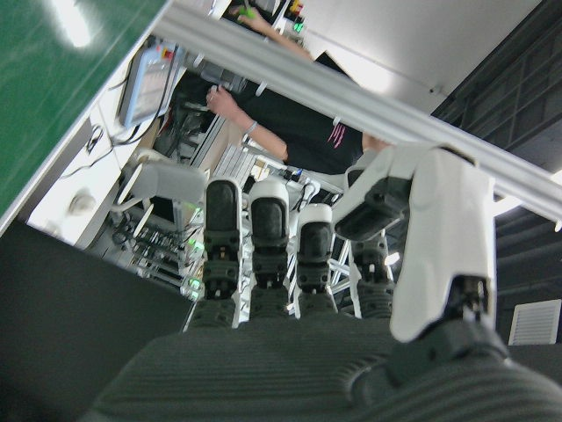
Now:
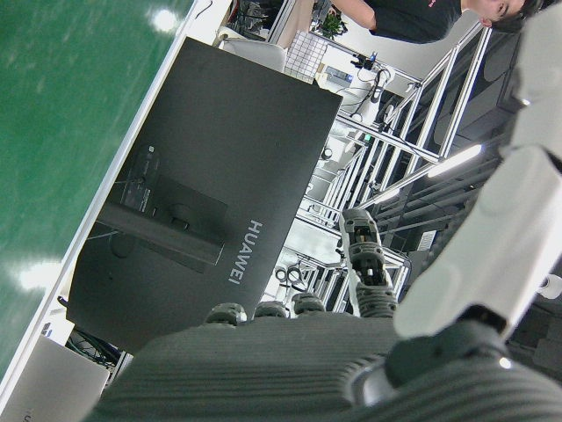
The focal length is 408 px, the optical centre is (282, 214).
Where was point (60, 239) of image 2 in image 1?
out of view
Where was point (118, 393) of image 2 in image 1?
on the gripper
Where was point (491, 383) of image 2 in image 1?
on the gripper
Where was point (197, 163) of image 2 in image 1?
[29, 369]
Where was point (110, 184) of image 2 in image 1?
out of view
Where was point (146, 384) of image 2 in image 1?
on the gripper
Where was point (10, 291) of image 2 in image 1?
out of view
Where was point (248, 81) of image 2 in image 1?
[92, 283]
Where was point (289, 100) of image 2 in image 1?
[135, 305]
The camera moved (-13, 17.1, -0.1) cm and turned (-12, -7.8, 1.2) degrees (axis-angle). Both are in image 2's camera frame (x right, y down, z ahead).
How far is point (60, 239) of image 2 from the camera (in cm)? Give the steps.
Same point in image 1: out of view, so can't triangulate
Estimated depth ≈ 22.7 cm
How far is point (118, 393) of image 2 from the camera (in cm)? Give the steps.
Same point in image 1: it moves with the camera, so can't triangulate
Estimated depth ≈ 8.1 cm
